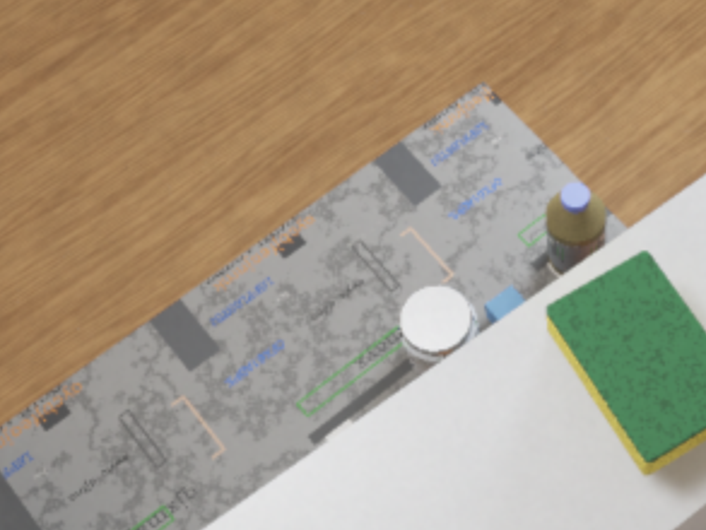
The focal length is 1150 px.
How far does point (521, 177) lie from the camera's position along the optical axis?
1.425 meters

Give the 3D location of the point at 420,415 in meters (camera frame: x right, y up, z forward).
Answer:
(0.040, -0.090, 0.698)

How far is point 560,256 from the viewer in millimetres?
1312

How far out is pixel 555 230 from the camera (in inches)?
49.94

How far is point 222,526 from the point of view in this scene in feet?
2.273

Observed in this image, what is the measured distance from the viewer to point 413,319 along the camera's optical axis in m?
1.267

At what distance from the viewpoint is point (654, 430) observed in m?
0.632

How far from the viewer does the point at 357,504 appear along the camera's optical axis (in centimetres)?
68.3

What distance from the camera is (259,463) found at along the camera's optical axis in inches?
52.44

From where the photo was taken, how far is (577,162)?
245.8 centimetres
